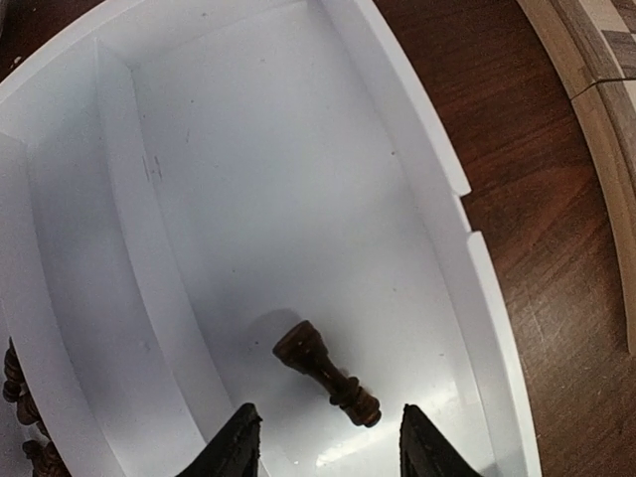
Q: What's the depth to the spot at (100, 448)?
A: 0.12 meters.
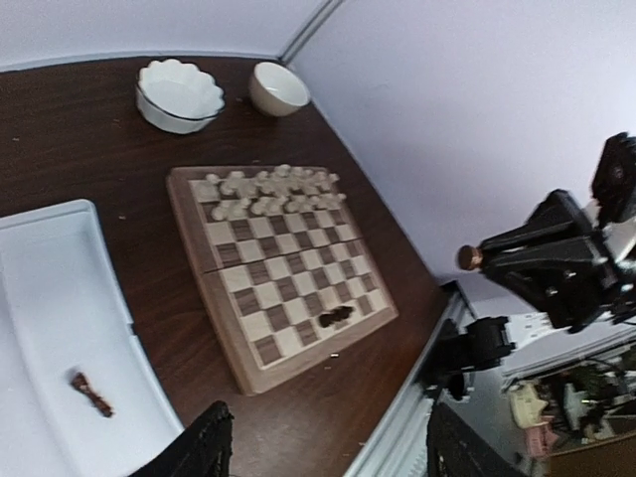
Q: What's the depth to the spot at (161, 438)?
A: 0.26 meters.
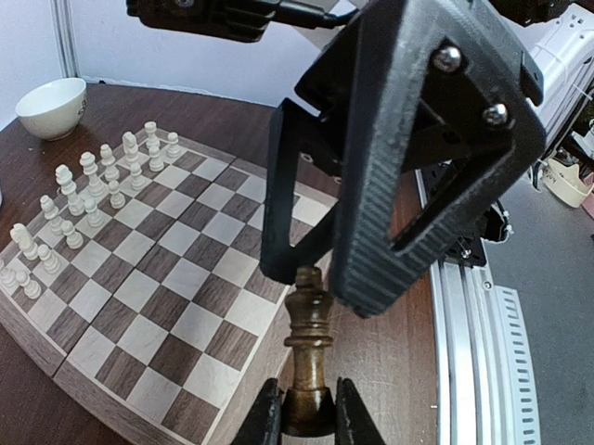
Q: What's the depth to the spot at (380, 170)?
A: 0.07 meters.
